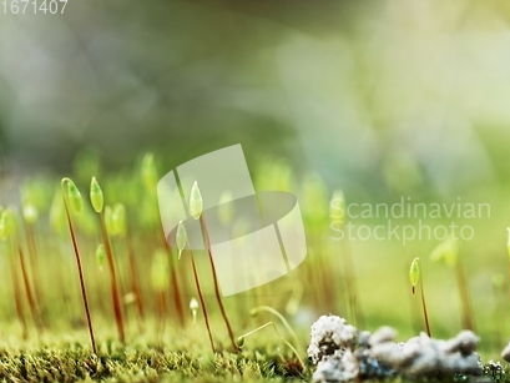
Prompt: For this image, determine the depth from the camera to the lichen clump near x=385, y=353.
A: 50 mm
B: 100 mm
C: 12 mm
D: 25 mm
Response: B

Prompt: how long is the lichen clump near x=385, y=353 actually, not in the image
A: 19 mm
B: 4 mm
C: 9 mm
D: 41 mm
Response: A

